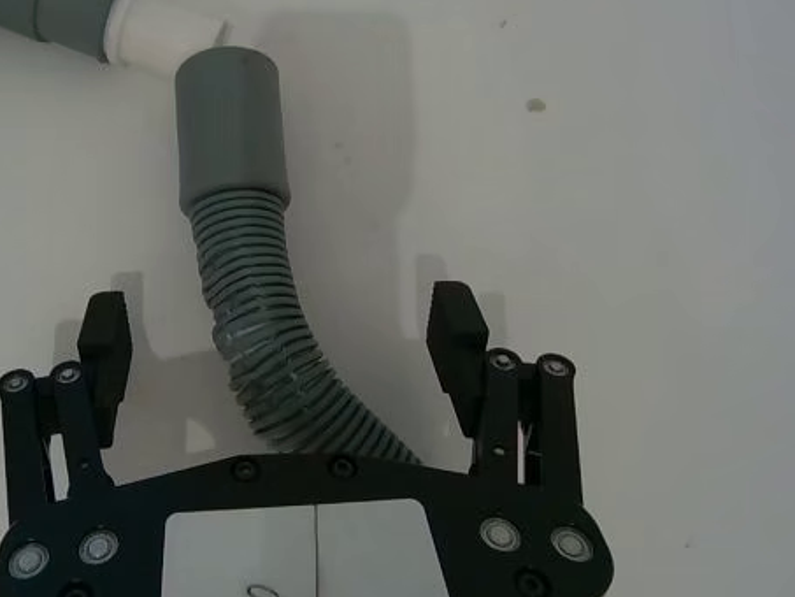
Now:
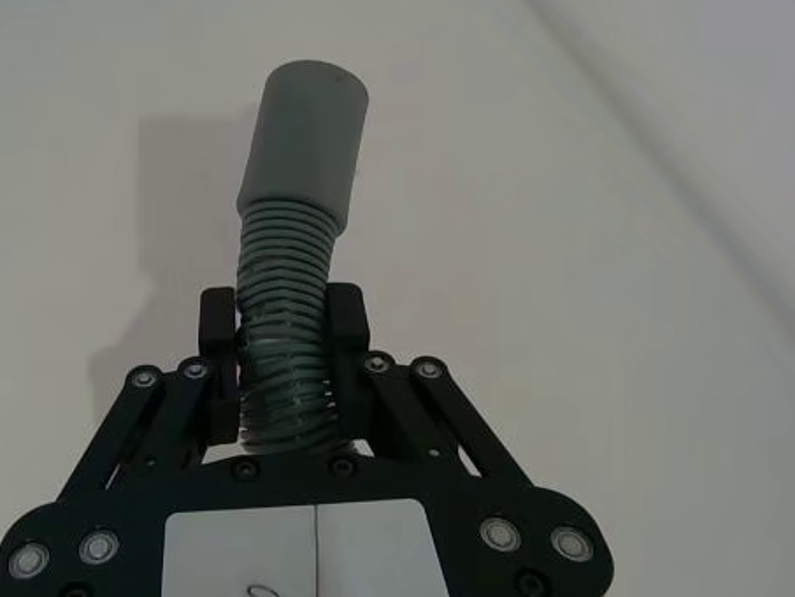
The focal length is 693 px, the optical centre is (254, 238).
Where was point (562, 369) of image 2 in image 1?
[788, 353]
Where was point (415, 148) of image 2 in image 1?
[555, 71]
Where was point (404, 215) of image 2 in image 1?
[549, 162]
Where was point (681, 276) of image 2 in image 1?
out of view
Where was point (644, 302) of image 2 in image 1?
out of view
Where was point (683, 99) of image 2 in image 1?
out of view
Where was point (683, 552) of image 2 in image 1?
out of view
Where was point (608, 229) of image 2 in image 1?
out of view
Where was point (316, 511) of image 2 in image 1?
on the gripper
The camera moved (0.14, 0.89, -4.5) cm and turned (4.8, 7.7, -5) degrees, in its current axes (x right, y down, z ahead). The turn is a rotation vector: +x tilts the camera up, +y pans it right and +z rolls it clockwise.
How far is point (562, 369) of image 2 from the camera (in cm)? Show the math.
Match in image 1: (788, 353)
Lens distortion: small
Without the rotation = (788, 353) rotated by (-4.8, -7.7, 5) degrees = (648, 440)
Shift in x = 648 - 562 = 86 px
Pixels from centre = 648 - 254 = 394 px
Depth = (focal length × move right - pixels from centre × move ahead) / shift = (693 × 0.14 - 394 × (-4.5)) / 86 = (97.02 - (-1773)) / 86 = 1870.02 / 86 = 21.7 cm
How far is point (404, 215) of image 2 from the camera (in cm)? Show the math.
Match in image 1: (549, 162)
Lens distortion: small
Without the rotation = (549, 162) rotated by (-4.8, -7.7, 5) degrees = (446, 243)
Shift in x = 446 - 404 = 42 px
Pixels from centre = 446 - 254 = 192 px
Depth = (focal length × move right - pixels from centre × move ahead) / shift = (693 × 0.14 - 192 × (-4.5)) / 42 = (97.02 - (-864)) / 42 = 961.02 / 42 = 22.9 cm
